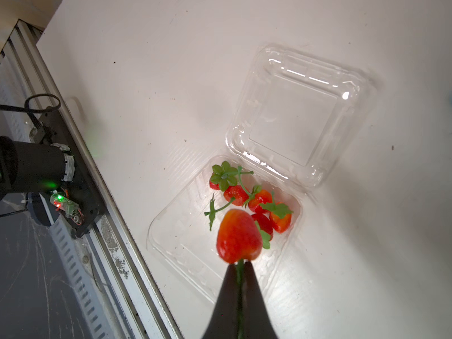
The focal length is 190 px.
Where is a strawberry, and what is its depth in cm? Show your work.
Pixel: (238, 236)
Opposite edges: (217, 239), (259, 231)
Size in the image = √((259 − 217)² + (239 − 231)²) = 43 px
Real size ≈ 2.2 cm
Depth = focal length × real size ÷ size in the image = 190 × 2.2 ÷ 43 = 9.7 cm
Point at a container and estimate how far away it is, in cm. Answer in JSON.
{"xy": [302, 97], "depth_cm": 18.9}
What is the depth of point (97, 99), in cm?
28.8
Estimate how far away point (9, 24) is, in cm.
38.3
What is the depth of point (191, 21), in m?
0.239
